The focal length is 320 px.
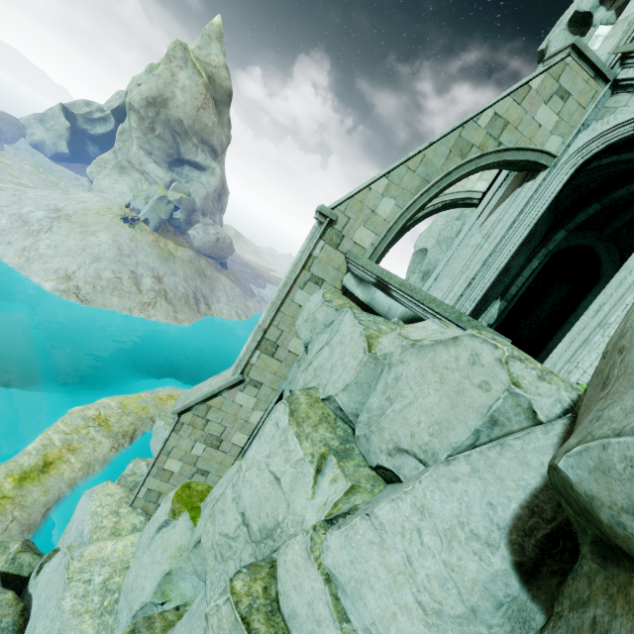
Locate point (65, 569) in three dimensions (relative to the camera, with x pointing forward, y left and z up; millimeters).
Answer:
(6980, 5530, -5552)

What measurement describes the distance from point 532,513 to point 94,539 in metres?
10.6

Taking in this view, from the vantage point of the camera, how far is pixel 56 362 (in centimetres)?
2431

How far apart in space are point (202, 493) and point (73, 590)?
2942 mm

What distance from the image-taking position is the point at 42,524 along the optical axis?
1261cm

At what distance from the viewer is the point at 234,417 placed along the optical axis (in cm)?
891

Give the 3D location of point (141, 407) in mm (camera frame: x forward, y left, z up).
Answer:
(20062, 11128, -5737)

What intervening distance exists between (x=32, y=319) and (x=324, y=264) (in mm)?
27834

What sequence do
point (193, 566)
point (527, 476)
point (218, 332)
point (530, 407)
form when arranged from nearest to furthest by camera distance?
1. point (527, 476)
2. point (530, 407)
3. point (193, 566)
4. point (218, 332)

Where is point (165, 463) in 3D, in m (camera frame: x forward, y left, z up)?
(9.10, 4.34, -4.20)

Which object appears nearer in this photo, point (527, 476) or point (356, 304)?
point (527, 476)

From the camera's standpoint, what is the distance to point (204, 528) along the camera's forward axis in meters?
4.28

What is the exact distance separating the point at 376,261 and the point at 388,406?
512 centimetres

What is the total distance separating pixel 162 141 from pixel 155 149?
5.19ft

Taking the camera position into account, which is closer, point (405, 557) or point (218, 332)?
point (405, 557)

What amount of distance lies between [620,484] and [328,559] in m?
2.11

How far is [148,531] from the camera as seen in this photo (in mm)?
7348

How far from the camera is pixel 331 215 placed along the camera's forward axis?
7.48 meters

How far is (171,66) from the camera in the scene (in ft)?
133

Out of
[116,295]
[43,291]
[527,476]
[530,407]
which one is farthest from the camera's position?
[116,295]

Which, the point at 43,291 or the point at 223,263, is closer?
the point at 43,291

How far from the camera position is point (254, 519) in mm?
3705

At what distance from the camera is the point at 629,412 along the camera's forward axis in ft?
3.23
